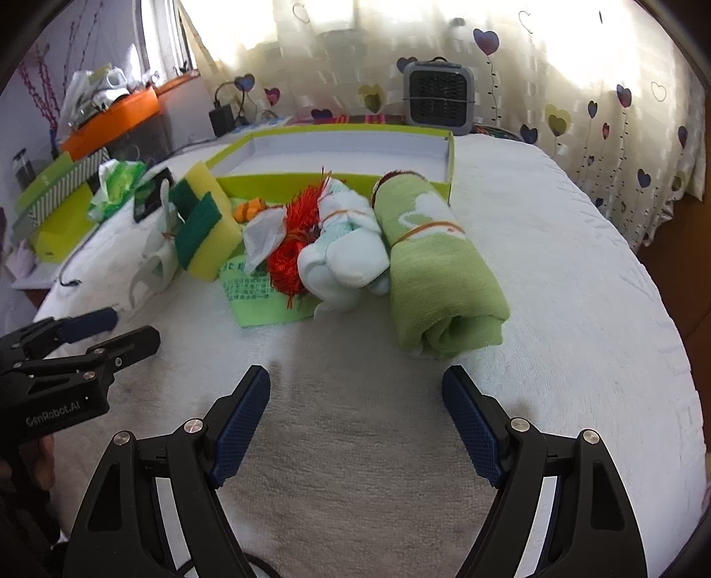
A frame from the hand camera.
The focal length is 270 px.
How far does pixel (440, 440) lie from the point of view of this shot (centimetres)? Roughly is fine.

I'd estimate 10 centimetres.

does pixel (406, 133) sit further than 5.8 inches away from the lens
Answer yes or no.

yes

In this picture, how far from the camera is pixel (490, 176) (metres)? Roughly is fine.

Around 0.25 metres.

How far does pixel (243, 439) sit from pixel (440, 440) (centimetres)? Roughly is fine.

Around 8 centimetres.

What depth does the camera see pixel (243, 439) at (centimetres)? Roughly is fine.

Pixel (243, 439) sits about 8 centimetres away.

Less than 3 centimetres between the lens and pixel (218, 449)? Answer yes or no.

no

